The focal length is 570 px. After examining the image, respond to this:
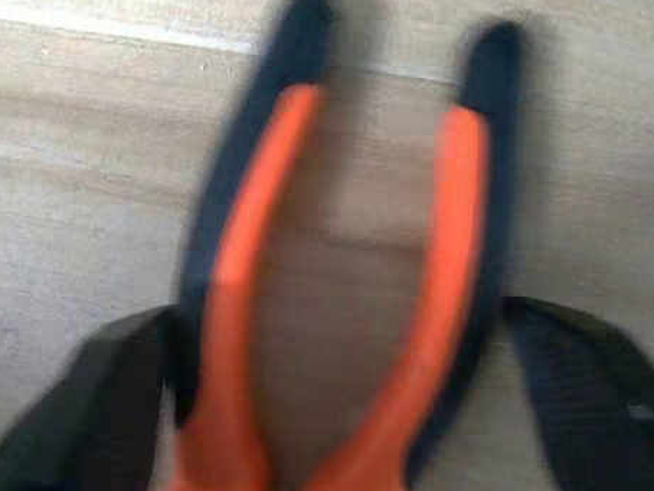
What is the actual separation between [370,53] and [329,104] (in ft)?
0.04

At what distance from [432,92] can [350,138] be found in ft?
0.06

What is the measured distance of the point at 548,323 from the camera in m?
0.09

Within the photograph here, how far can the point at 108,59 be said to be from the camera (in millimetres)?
109

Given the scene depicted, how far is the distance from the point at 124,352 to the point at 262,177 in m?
0.04

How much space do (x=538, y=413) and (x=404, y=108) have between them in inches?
2.29

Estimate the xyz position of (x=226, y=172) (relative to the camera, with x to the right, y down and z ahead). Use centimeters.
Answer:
(-1.7, -1.3, 9.8)

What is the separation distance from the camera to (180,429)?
0.09 meters

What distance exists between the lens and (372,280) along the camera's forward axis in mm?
107

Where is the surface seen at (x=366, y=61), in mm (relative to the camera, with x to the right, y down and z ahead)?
(7, -35, 109)

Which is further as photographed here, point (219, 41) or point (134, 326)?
point (219, 41)

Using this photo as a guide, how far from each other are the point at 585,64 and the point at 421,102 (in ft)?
0.10

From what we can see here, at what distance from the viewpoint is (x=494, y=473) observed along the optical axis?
103 mm

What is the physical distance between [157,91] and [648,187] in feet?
0.31

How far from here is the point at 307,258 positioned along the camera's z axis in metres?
0.11

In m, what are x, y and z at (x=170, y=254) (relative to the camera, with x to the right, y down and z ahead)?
(-0.030, 0.002, 0.107)

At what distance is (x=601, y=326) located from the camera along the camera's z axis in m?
0.09

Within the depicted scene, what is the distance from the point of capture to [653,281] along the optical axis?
0.11 m

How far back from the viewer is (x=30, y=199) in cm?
10.7
